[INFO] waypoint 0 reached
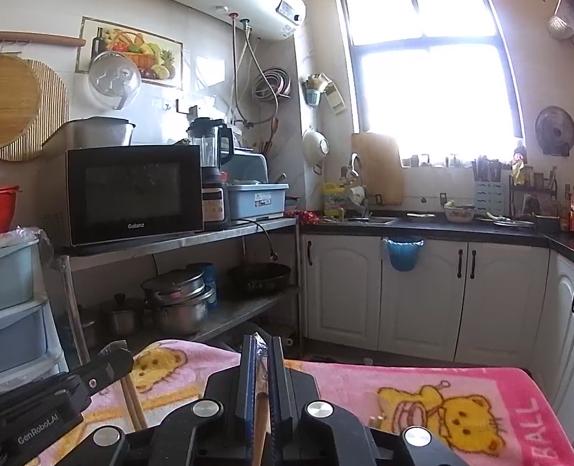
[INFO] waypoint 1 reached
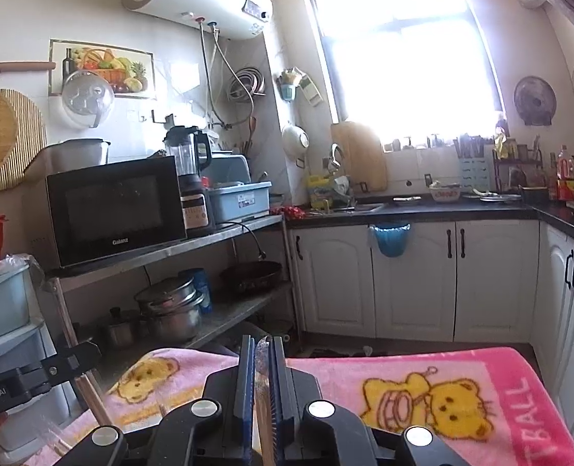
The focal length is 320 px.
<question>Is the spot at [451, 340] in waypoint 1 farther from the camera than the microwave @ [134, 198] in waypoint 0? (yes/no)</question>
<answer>yes</answer>
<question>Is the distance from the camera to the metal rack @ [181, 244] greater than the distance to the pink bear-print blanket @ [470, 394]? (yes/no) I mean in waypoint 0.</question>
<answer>yes</answer>
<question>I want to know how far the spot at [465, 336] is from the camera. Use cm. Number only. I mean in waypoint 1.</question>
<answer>129.6</answer>
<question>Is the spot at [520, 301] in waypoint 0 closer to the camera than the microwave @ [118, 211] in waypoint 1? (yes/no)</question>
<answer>no</answer>
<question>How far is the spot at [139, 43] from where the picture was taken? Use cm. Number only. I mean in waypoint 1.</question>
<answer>130.3</answer>
